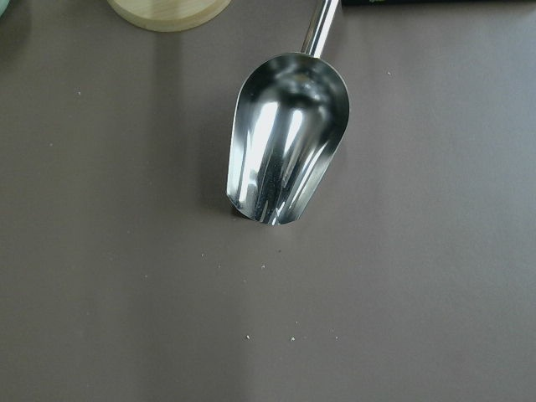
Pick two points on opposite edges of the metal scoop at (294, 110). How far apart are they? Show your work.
Real span: about 9.5 cm
Endpoints: (237, 102), (347, 118)
Span in pixels = sqrt((347 - 237)^2 + (118 - 102)^2) = 111 px
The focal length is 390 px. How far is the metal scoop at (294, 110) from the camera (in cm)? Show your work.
Depth = focal length * real span / span in pixels = 390 * 9.5 / 111 = 33.4 cm
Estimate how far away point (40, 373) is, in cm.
34.4
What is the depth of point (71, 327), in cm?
34.9
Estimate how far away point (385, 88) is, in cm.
37.2
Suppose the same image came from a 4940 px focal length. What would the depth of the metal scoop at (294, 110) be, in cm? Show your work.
Depth = focal length * real span / span in pixels = 4940 * 9.5 / 111 = 422.8 cm
